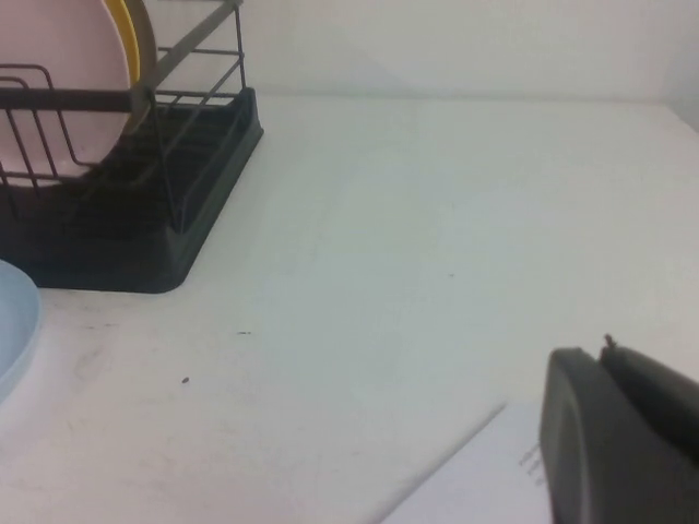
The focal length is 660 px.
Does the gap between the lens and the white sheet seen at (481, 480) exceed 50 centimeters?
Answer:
no
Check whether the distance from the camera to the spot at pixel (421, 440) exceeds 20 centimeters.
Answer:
yes
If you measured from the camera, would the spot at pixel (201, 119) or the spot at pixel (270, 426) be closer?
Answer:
the spot at pixel (270, 426)
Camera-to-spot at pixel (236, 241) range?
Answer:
48.5 centimeters
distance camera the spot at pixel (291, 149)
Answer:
64.2 centimeters
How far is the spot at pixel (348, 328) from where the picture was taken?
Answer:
39.5 centimeters
